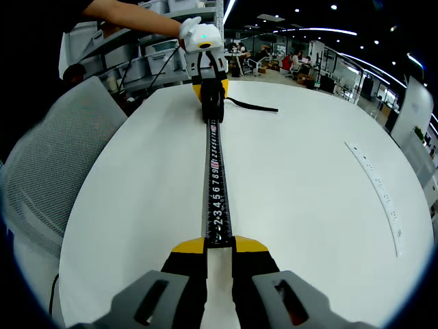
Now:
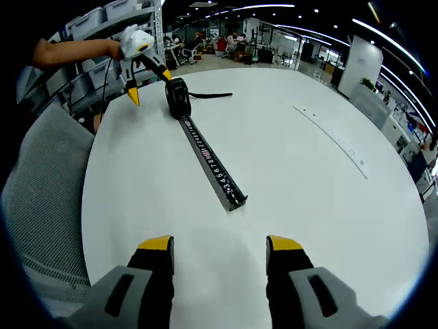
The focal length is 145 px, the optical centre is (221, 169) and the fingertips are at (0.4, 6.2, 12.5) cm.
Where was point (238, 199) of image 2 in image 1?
[223, 236]
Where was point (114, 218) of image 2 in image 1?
[109, 200]
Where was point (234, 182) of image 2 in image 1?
[229, 212]
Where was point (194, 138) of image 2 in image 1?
[210, 146]
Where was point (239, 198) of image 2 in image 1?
[224, 235]
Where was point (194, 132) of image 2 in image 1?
[214, 139]
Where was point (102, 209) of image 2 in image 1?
[103, 187]
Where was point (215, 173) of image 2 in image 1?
[213, 192]
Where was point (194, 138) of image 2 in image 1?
[211, 145]
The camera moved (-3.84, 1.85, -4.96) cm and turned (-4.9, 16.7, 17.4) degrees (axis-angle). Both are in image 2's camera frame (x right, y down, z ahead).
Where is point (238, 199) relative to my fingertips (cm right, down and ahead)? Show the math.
In image 1: (223, 236)
Lens distortion: small
With the camera's turn undone = (223, 236) rotated by (4.9, -16.7, -17.4) degrees = (199, 225)
Shift in x = 199 - 238 = -39 px
Pixels from centre = 199 - 221 = -22 px
Depth = (focal length × move right - pixels from centre × move ahead) / shift = (145 × (-3.84) - (-22) × (-4.96)) / (-39) = (-556.8 - 109.12) / (-39) = -665.92 / (-39) = 17.1 cm
Right of the camera = (x - centre x) × depth / focal length = (238 - 221) × 17.1 / 145 = 2.0 cm
Down from the camera = (y - centre y) × depth / focal length = (199 - 169) × 17.1 / 145 = 3.5 cm
Offset = (right, down, depth) - fingertips = (2.0, 3.5, 17.1) - (0.4, 6.2, 12.5) = (1.6, -2.7, 4.6) cm
Between the fingers? no
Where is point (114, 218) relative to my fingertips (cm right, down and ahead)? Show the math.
In image 1: (109, 200)
Lens distortion: too large to triangulate
Estimated depth ≈ 16.7 cm
Right of the camera ≈ -16.3 cm
Down from the camera ≈ 7.5 cm
Offset = (right, down, depth) - fingertips = (-16.3, 7.5, 16.7) - (0.4, 6.2, 12.5) = (-16.7, 1.3, 4.2) cm
Between the fingers? no
